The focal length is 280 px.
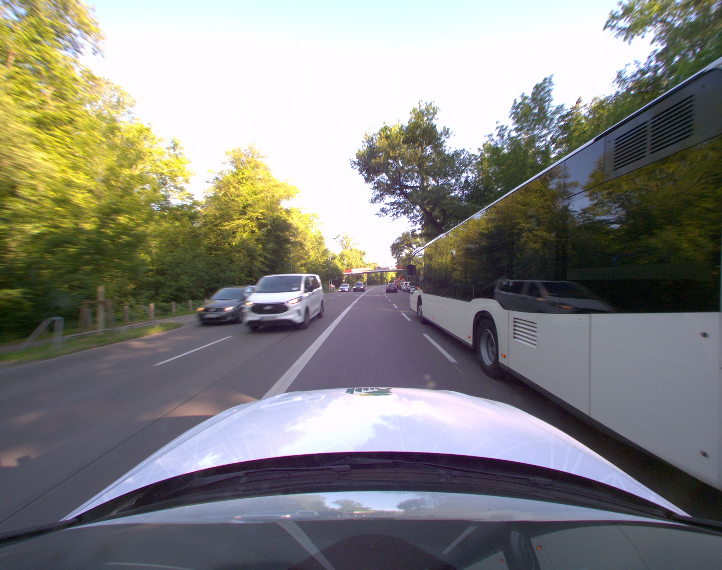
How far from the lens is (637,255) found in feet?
6.88

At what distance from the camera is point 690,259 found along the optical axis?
1637 mm

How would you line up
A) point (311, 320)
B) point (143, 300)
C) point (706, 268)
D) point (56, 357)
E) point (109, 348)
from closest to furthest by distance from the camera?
1. point (706, 268)
2. point (56, 357)
3. point (109, 348)
4. point (311, 320)
5. point (143, 300)

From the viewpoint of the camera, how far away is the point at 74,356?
6.64 m

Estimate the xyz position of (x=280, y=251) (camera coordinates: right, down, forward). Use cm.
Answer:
(-1036, -427, 3577)

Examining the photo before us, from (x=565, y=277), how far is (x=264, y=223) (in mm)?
31072

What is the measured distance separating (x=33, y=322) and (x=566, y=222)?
1634cm

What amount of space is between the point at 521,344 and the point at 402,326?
6.43m

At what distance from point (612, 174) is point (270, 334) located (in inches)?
329

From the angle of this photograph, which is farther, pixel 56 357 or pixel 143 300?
pixel 143 300

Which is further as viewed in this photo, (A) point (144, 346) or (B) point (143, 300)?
(B) point (143, 300)

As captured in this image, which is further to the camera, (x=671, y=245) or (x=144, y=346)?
(x=144, y=346)

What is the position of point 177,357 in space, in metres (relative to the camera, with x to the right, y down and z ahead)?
(-3.99, 1.56, 6.17)

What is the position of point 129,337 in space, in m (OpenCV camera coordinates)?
(-7.22, 1.63, 8.83)

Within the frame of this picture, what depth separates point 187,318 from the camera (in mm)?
14533

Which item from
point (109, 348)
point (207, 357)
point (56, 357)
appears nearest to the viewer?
point (207, 357)

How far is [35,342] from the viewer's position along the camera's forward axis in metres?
9.17

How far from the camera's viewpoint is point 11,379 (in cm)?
499

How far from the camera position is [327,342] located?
7.20 meters

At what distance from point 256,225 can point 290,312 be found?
22648 millimetres

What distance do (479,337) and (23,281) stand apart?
15.3 m

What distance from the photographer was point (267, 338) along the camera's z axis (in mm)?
8090

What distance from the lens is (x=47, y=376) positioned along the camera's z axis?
519 centimetres
